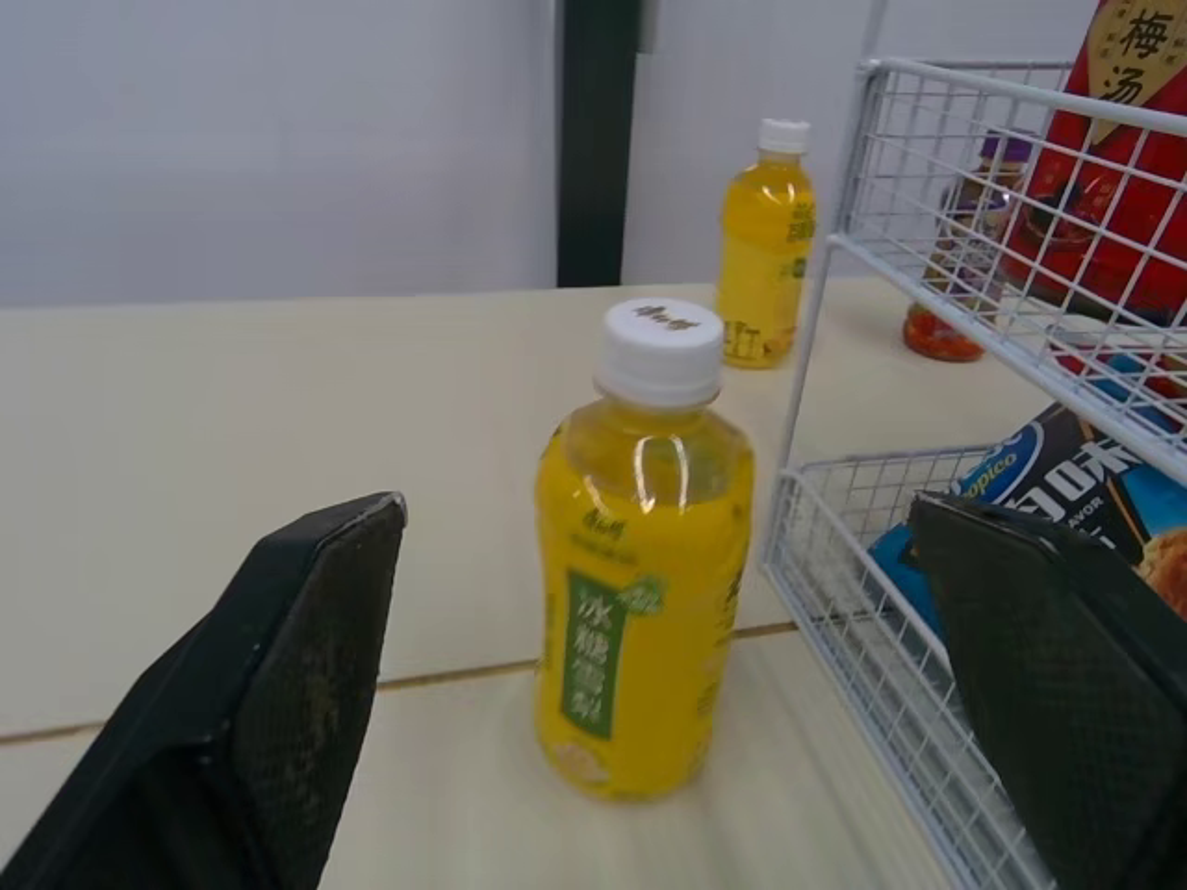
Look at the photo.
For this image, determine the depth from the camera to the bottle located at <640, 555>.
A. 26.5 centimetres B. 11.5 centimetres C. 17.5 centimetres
C. 17.5 centimetres
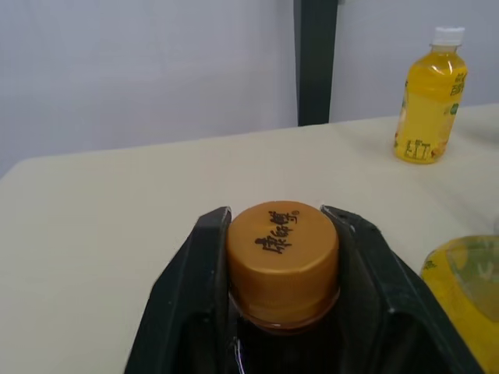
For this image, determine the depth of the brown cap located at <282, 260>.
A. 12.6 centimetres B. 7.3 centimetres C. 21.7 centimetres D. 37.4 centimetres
B. 7.3 centimetres
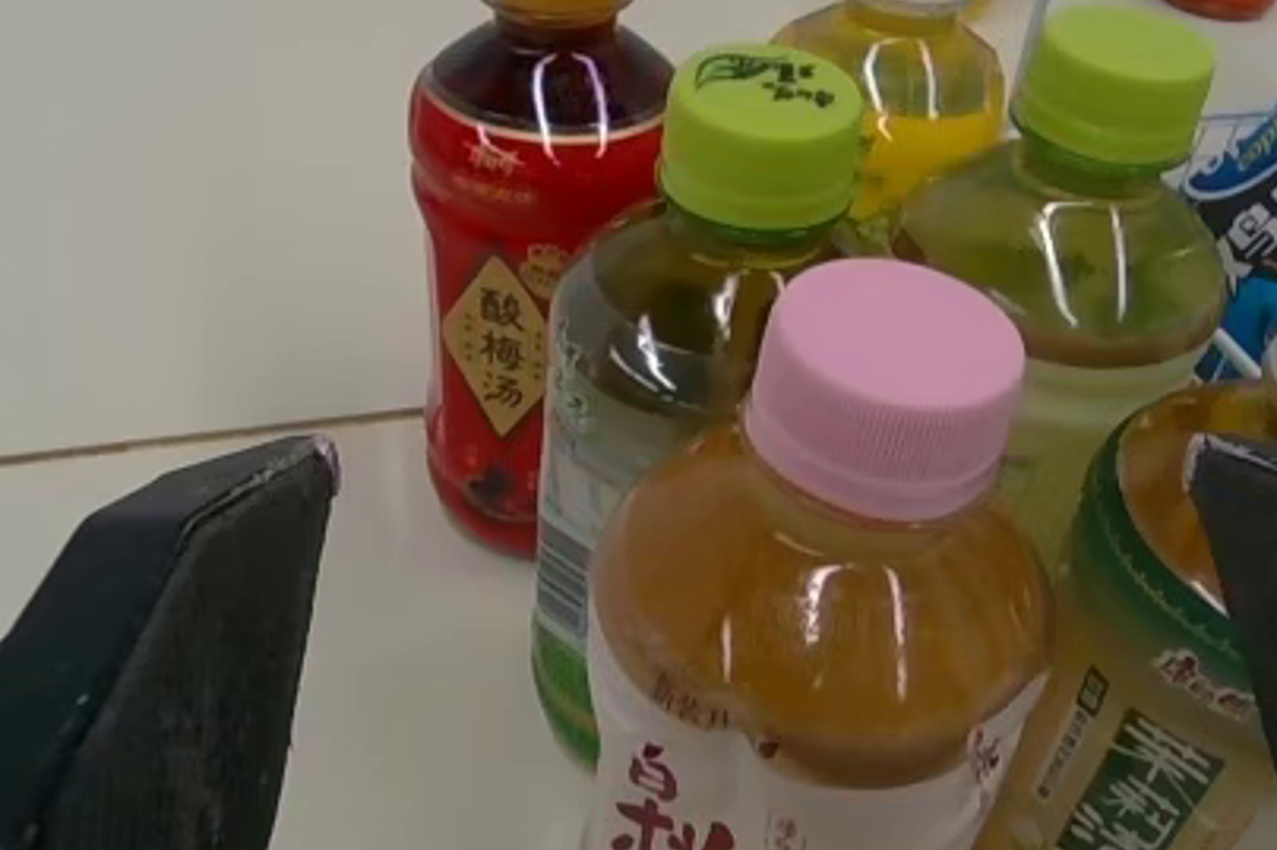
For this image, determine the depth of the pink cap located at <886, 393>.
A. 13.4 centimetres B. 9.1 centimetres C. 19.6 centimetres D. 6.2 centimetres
A. 13.4 centimetres
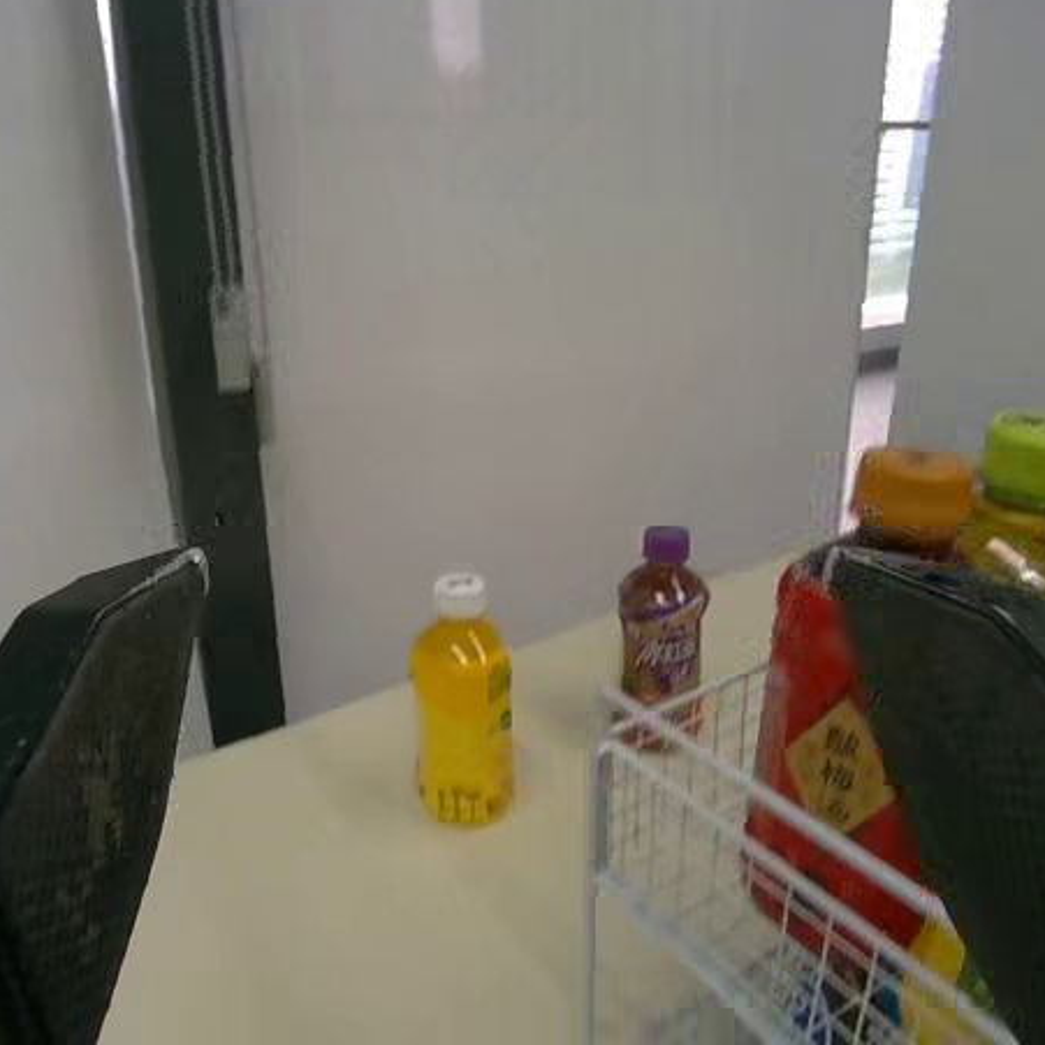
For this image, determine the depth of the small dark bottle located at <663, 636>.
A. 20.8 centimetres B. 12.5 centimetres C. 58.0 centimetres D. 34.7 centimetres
C. 58.0 centimetres
